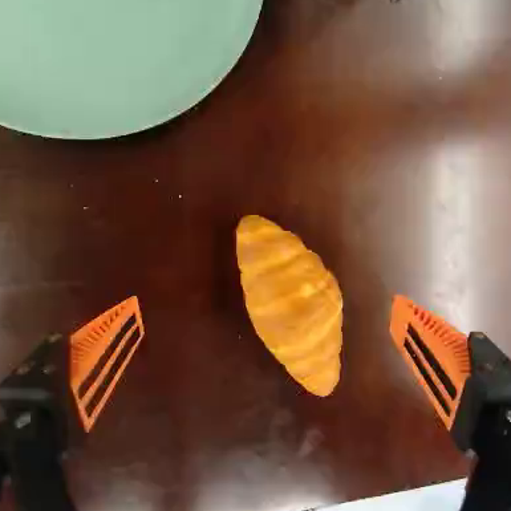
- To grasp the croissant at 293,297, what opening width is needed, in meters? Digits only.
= 0.066
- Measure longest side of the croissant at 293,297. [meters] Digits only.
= 0.135
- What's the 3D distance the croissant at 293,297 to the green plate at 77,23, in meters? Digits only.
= 0.240
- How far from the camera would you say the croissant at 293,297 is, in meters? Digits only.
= 0.210
